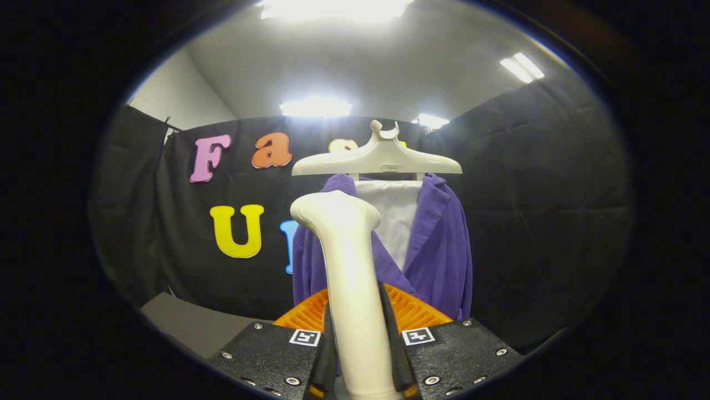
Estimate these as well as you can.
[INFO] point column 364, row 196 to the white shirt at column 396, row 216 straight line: 73 millimeters
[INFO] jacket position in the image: column 438, row 250
